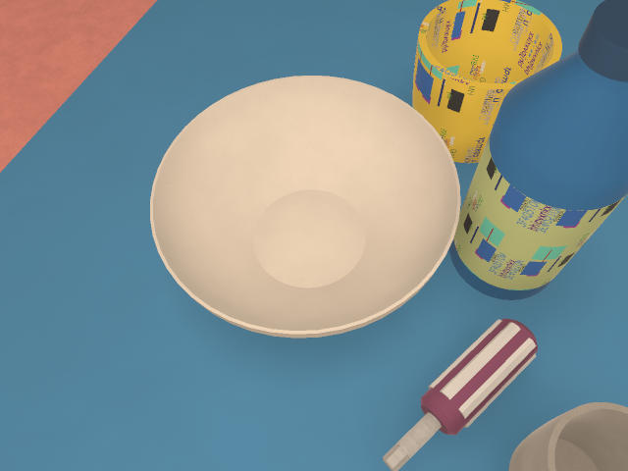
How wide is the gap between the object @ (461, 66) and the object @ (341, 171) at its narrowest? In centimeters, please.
2.1
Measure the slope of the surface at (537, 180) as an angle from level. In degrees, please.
90
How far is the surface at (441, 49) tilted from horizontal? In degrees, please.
86
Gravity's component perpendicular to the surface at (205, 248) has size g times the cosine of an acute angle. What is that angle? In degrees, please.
43
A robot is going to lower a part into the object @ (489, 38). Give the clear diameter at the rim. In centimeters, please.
7.7
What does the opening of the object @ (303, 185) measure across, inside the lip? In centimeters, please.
16.8
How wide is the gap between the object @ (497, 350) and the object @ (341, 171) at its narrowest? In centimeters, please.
4.6
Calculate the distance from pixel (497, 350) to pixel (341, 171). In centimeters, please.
15.2
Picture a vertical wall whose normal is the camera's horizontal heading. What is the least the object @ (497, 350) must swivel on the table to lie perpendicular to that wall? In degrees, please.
54
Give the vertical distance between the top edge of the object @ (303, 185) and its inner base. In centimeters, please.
5.7
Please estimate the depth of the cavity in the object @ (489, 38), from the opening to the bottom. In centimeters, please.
6.9
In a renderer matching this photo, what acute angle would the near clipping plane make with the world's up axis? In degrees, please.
60
